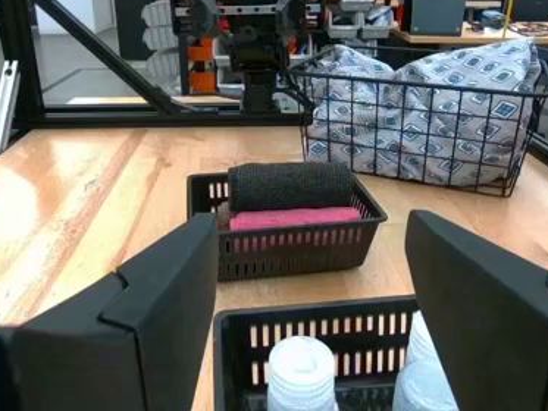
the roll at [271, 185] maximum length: 10.3 cm
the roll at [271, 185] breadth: 3.8 cm
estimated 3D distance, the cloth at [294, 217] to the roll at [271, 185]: 3.3 cm
